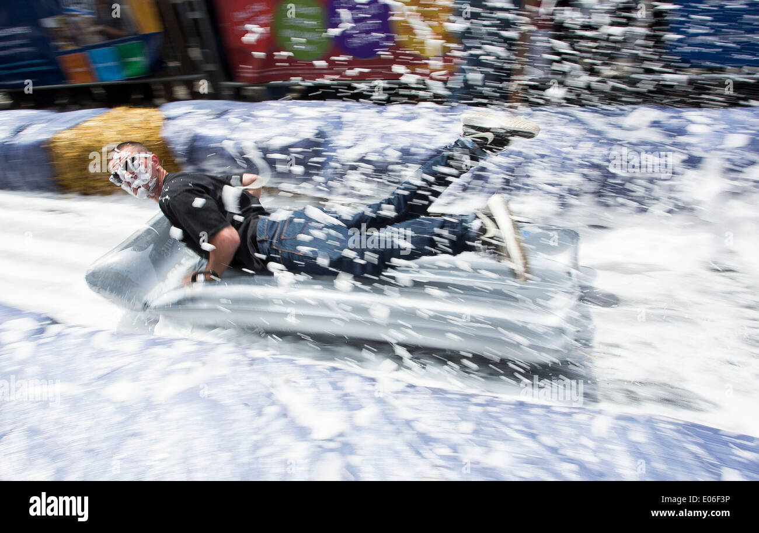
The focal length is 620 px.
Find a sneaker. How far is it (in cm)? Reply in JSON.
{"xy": [503, 235], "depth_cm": 207.7}
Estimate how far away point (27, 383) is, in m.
1.916
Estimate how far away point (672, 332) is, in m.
2.080
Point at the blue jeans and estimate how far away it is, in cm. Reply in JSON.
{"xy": [377, 224], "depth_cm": 221.0}
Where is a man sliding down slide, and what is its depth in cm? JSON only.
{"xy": [318, 230], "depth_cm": 211.7}
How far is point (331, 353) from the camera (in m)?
2.037
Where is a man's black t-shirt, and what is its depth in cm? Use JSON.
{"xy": [212, 213], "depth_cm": 203.4}
